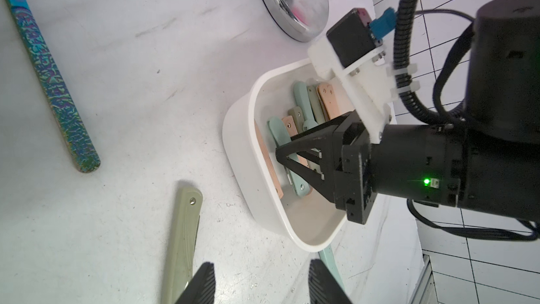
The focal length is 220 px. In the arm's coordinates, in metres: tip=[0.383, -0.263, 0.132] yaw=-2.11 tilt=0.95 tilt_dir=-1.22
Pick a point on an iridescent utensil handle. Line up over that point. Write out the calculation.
Iridescent utensil handle: at (48, 74)
Where the gripper would land: (254, 269)
Offset right in the picture ≈ -0.083 m
Offset up in the picture ≈ 0.102 m
Picture right, in the arm's axes = (cos(yaw), sin(yaw)) = (cos(-2.11), sin(-2.11)) = (-0.513, -0.858)
Picture up, in the arm's axes = (-sin(yaw), cos(yaw)) = (0.858, -0.513)
Move = offset right · picture right + offset up · picture up = -0.083 · (-0.513, -0.858) + 0.102 · (0.858, -0.513) = (0.130, 0.019) m
New position = tip + move = (0.383, -0.263) + (0.130, 0.019) = (0.513, -0.244) m
Distance to move = √(0.130² + 0.019²) = 0.131 m
Lined up before the move (within 0.02 m)? 0.131 ≥ 0.02, so no
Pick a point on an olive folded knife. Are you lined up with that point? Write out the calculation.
Olive folded knife: at (182, 247)
Where the gripper would land: (254, 269)
Offset right in the picture ≈ 0.013 m (as if seen from straight overhead; perspective puts the point's pixel left of the landing spot)
Offset up in the picture ≈ -0.008 m (as if seen from straight overhead; perspective puts the point's pixel above the landing spot)
Picture right, in the arm's axes = (cos(yaw), sin(yaw)) = (cos(-2.11), sin(-2.11)) = (-0.513, -0.858)
Picture up, in the arm's axes = (-sin(yaw), cos(yaw)) = (0.858, -0.513)
Move = offset right · picture right + offset up · picture up = 0.013 · (-0.513, -0.858) + (-0.008) · (0.858, -0.513) = (-0.014, -0.007) m
New position = tip + move = (0.383, -0.263) + (-0.014, -0.007) = (0.369, -0.270) m
Distance to move = √((-0.014)² + (-0.007)²) = 0.016 m
Lined up (within 0.02 m)? 0.016 < 0.02, so yes
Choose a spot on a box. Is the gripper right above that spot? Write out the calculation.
Box: at (234, 138)
Where the gripper would land: (254, 269)
Offset right in the picture ≈ 0.042 m (as if seen from straight overhead; perspective puts the point's pixel left of the landing spot)
Offset up in the picture ≈ 0.075 m
Picture right, in the arm's axes = (cos(yaw), sin(yaw)) = (cos(-2.11), sin(-2.11)) = (-0.513, -0.858)
Picture up, in the arm's axes = (-sin(yaw), cos(yaw)) = (0.858, -0.513)
Move = offset right · picture right + offset up · picture up = 0.042 · (-0.513, -0.858) + 0.075 · (0.858, -0.513) = (0.043, -0.075) m
New position = tip + move = (0.383, -0.263) + (0.043, -0.075) = (0.426, -0.338) m
Distance to move = √(0.043² + (-0.075)²) = 0.086 m
Lined up (within 0.02 m)? 0.086 ≥ 0.02, so no
